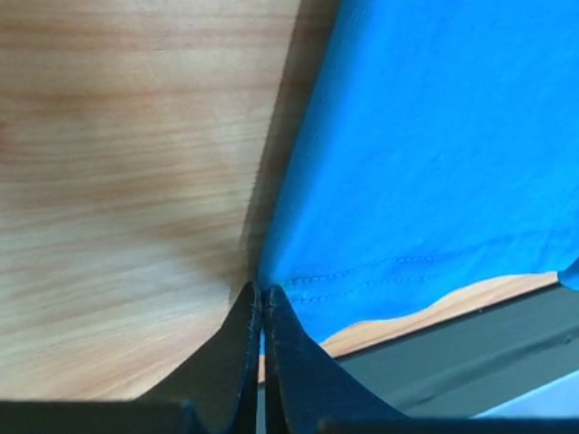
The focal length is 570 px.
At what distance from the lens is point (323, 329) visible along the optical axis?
17.3 cm

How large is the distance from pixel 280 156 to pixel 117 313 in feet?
0.180

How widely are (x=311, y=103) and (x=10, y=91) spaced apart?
56 mm

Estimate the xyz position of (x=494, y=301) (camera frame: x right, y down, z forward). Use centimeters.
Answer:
(8.6, 3.6, 24.1)

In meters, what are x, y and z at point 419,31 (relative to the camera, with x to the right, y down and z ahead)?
(0.025, -0.036, 0.110)

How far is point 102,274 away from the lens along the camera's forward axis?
0.124 metres

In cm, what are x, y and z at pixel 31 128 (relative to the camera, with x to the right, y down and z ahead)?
(-4.3, -1.5, 9.3)

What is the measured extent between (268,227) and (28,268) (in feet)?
0.182

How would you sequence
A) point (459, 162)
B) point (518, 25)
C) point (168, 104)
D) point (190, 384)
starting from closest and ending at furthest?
point (190, 384), point (168, 104), point (518, 25), point (459, 162)

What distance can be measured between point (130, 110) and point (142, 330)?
2.64 inches

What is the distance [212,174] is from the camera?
0.389 ft

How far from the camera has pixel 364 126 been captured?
121 mm

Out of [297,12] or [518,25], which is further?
[518,25]

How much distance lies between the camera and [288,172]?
12.6 centimetres

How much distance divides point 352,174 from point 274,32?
4.0cm

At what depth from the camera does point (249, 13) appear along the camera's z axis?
0.319 feet

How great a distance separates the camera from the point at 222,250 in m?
0.137

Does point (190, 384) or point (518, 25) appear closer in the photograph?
point (190, 384)

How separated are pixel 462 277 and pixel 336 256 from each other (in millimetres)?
63

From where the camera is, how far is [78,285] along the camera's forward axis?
123 mm

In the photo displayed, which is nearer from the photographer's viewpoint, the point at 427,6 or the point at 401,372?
the point at 427,6

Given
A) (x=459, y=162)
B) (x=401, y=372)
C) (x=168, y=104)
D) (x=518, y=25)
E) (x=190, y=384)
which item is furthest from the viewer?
(x=401, y=372)

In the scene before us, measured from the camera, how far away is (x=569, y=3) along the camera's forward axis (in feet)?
0.415
